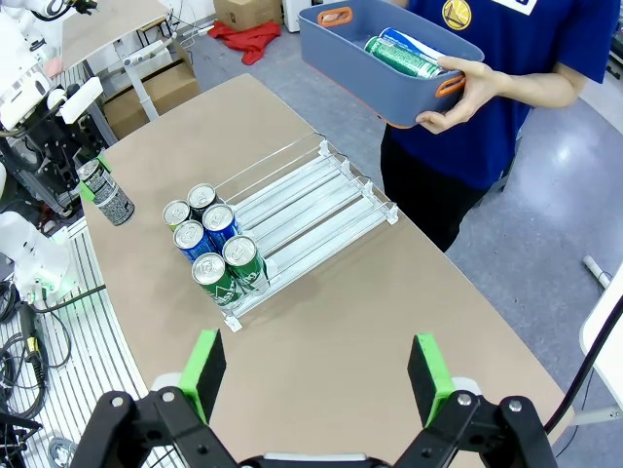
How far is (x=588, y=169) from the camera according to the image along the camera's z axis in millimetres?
1836

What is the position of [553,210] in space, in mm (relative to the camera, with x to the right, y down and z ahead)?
(1415, -188, 1704)

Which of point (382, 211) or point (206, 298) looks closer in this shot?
point (206, 298)

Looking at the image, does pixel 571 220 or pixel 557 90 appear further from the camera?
pixel 571 220

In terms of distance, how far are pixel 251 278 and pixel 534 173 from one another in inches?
79.32

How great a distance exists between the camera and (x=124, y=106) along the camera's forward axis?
5.764ft

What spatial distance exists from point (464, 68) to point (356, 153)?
1590mm

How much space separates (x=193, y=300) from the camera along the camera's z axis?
0.626 meters

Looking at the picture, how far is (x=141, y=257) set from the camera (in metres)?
0.679

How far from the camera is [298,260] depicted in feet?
2.115

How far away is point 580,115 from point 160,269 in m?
3.041

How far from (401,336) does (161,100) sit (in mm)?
1906

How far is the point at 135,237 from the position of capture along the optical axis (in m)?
0.706

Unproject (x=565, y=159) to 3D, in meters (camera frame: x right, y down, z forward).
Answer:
(1.708, -0.557, 1.877)

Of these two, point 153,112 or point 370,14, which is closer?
point 370,14

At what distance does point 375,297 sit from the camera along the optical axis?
1.983ft

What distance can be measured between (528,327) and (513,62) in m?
1.377

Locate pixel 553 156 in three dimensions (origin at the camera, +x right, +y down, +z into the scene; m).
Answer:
(1.607, -0.569, 1.890)

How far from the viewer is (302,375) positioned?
0.548 meters

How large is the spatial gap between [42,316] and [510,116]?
1237 mm

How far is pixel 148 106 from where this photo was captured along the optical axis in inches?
65.56

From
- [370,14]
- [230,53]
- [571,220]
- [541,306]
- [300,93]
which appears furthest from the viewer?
[230,53]

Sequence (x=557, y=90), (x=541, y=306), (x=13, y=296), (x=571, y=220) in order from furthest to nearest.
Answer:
(x=571, y=220) > (x=541, y=306) > (x=13, y=296) > (x=557, y=90)
